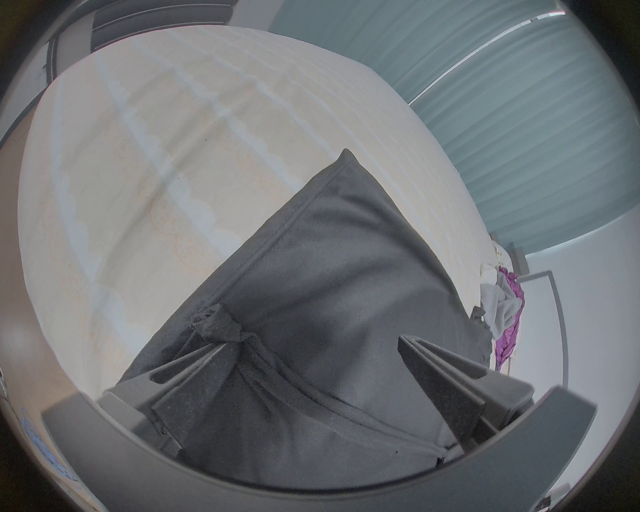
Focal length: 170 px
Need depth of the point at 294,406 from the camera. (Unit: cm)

8.6 cm

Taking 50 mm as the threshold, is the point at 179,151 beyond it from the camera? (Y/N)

Y

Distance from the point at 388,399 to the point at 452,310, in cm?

18.7 cm

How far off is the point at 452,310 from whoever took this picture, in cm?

22.7 cm

